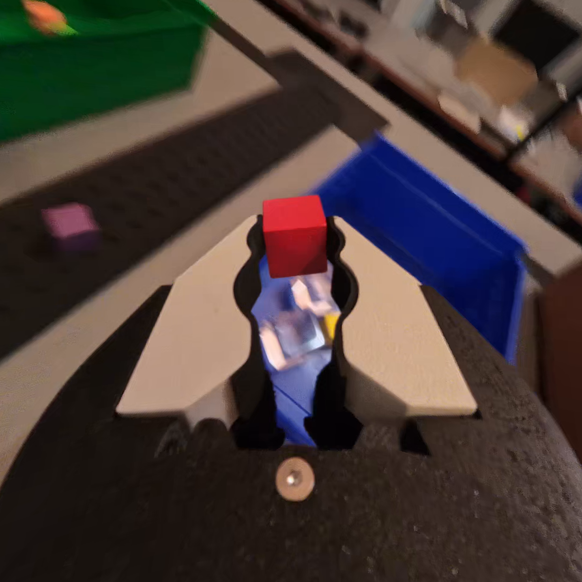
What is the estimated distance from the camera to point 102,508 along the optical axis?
51mm

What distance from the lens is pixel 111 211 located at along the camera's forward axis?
285mm

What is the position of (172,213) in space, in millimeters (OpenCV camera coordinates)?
(-112, -76, 309)

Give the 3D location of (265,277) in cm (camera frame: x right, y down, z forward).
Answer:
(-2.5, -1.7, 33.1)

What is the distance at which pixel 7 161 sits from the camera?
0.297 metres

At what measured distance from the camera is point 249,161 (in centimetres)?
37.6

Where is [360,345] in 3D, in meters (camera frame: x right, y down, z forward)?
(0.016, 0.012, 0.077)

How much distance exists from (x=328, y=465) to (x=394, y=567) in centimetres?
1.4

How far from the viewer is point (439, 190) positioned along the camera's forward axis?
0.353 meters

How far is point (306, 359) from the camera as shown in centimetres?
30.9

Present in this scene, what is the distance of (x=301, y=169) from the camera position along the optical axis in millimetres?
431

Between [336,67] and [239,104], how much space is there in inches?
13.17

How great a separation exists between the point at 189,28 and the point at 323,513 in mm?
457

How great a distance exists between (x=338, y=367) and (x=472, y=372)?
0.095 feet

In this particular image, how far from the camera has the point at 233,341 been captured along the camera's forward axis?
3.11 inches

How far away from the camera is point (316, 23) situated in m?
1.505

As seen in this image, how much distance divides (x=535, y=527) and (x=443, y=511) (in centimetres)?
1.4

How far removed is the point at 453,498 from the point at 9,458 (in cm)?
26.7
